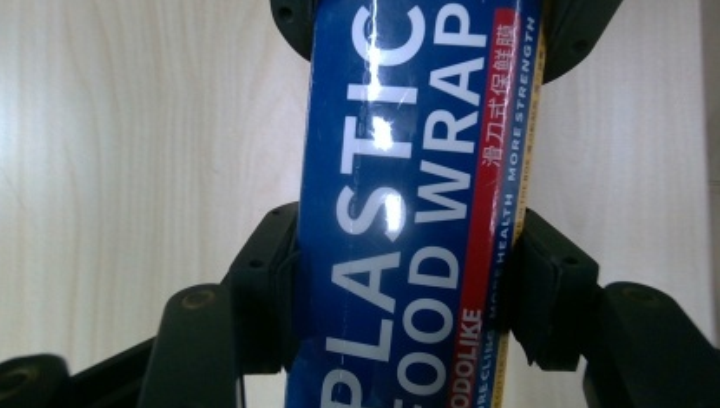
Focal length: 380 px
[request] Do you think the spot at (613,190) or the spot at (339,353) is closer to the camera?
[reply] The spot at (339,353).
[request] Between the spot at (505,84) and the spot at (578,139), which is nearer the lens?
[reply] The spot at (505,84).
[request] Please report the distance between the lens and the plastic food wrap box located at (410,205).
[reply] About 7 centimetres.
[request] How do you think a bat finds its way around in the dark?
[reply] Many bats make high-pitched calls and listen for the echoes.
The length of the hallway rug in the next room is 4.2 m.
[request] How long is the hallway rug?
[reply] 4.2 m
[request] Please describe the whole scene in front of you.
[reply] My dark gripper jaws are on either side of a shiny blue box with large white lettering and a red stripe. Behind it is a pale surface with a wood-grain pattern, and light glints off the box.
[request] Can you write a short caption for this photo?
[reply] A gripper's dark jaws hold a blue box of plastic food wrap above a pale wood-grain surface.
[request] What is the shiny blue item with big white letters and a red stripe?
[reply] A box of plastic food wrap
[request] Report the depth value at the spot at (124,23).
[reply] About 23 centimetres.
